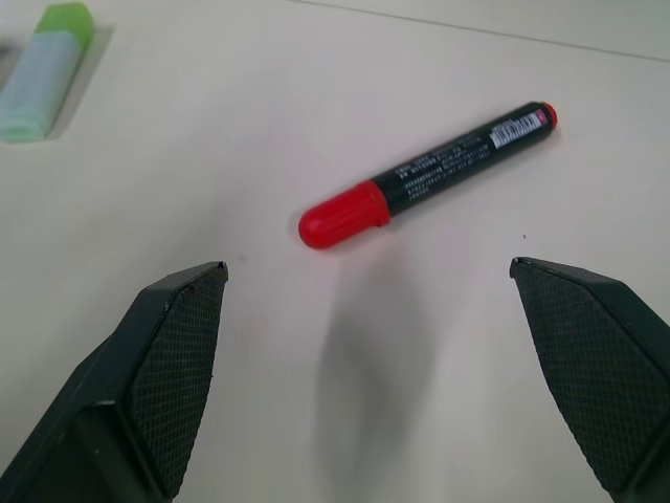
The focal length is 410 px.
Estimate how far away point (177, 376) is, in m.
0.069
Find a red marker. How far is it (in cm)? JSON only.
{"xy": [369, 204], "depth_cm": 16.7}
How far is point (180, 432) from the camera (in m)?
0.068
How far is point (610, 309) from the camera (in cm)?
6.8
